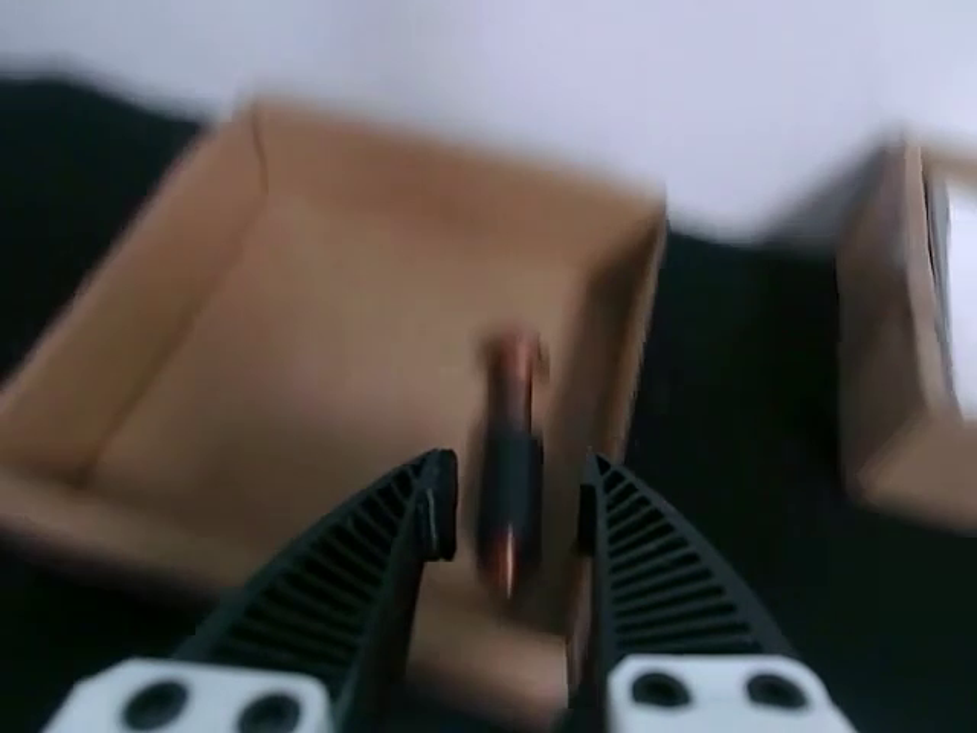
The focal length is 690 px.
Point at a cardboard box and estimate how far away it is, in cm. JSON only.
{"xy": [307, 350], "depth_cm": 22.8}
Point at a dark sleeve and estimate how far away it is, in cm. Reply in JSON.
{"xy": [512, 437], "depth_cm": 20.3}
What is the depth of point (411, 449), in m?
0.209
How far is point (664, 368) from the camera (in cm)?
23.4
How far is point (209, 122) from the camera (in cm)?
29.6
